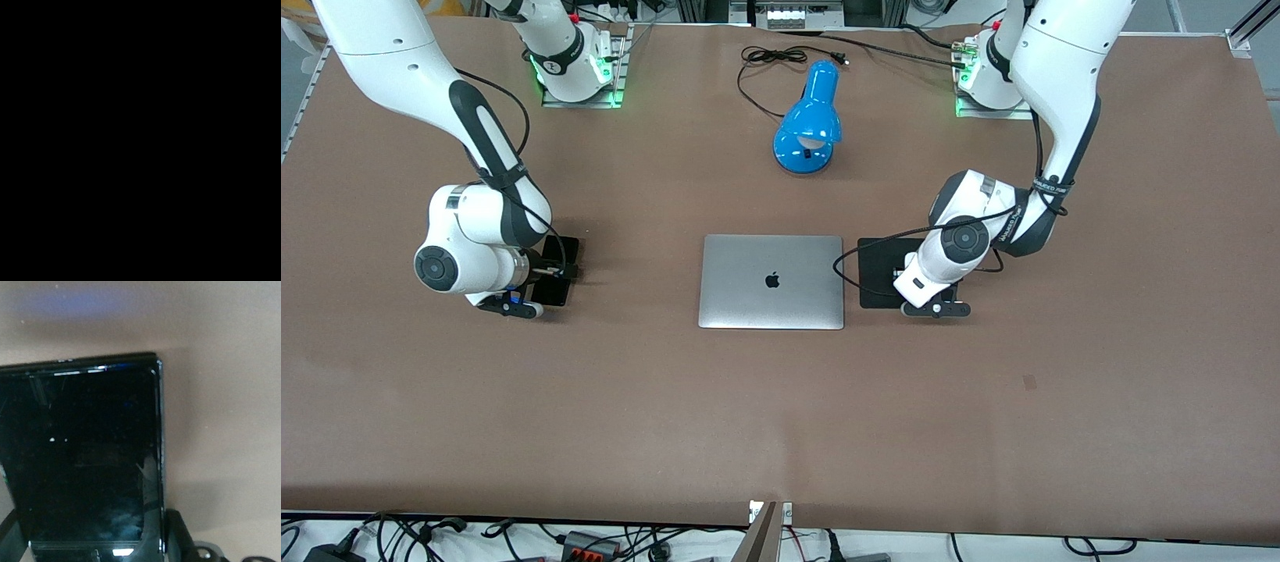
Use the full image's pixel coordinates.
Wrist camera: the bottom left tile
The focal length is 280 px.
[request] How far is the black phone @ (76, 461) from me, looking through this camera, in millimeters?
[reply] Roughly 113 millimeters.
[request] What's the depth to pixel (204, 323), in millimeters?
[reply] 104 millimeters.
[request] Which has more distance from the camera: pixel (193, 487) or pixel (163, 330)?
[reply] Pixel (193, 487) is farther.
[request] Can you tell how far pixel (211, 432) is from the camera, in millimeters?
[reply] Roughly 128 millimeters.
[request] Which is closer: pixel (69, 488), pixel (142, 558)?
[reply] Pretty sure it's pixel (69, 488).
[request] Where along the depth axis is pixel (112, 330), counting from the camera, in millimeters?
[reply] About 102 millimeters.
